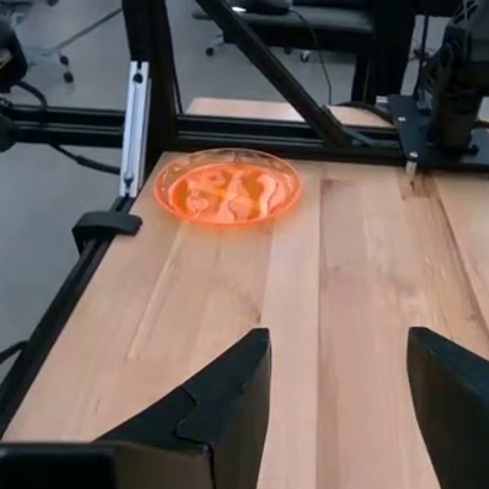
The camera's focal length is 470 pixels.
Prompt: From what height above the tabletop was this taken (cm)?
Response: 27.5 centimetres

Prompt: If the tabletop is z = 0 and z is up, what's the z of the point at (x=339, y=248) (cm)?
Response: 0.0 centimetres

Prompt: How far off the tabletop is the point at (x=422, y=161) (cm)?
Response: 1.6 centimetres

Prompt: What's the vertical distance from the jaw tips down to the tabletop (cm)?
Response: 19.0 centimetres

